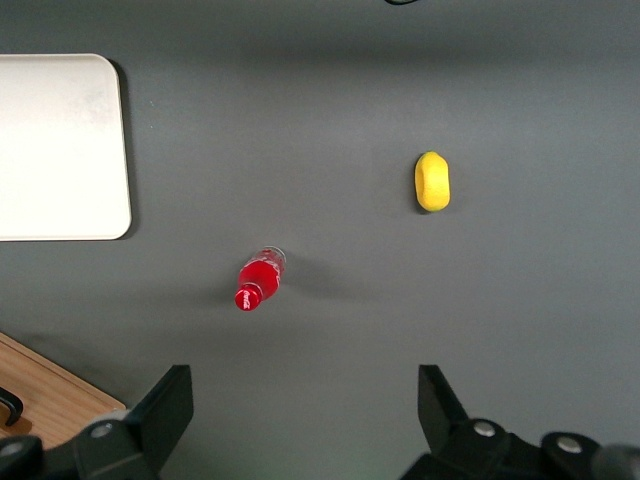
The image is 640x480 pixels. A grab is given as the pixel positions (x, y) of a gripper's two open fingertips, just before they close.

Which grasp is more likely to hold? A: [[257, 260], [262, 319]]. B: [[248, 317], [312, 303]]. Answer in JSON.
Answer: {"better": "A", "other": "misses"}

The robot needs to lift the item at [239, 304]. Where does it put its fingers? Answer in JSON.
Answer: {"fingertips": [[221, 292], [282, 284]]}

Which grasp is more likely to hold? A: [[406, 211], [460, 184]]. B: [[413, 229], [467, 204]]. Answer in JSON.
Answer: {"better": "A", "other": "misses"}

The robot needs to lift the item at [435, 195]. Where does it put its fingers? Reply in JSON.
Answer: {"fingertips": [[408, 183], [450, 179]]}

